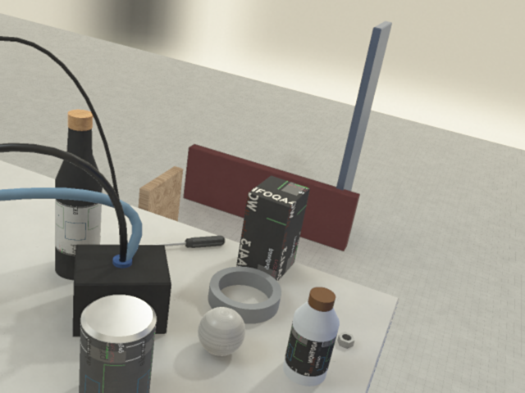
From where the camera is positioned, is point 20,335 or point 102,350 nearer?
point 102,350

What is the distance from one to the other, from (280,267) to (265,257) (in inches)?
1.20

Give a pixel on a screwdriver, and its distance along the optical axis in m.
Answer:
(198, 241), 0.936 m

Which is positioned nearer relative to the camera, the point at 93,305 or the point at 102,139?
the point at 93,305

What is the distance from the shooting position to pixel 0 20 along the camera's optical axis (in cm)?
596.0

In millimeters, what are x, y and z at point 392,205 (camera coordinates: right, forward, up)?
(753, 3471, -55)

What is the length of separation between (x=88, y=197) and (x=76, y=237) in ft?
0.291

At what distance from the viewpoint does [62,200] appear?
769 millimetres

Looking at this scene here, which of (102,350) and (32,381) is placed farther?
(32,381)

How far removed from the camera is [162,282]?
715 mm

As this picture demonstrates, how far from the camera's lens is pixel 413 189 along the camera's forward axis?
12.261 feet

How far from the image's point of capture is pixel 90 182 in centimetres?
76.8

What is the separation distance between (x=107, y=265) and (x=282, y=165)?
305.5cm

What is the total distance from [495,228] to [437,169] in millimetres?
807

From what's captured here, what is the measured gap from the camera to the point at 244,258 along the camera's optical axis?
88.7 cm

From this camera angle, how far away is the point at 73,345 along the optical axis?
70.7 centimetres

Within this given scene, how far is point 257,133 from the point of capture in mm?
4201

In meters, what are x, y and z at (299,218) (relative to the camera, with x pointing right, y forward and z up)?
(0.056, 0.891, -0.032)
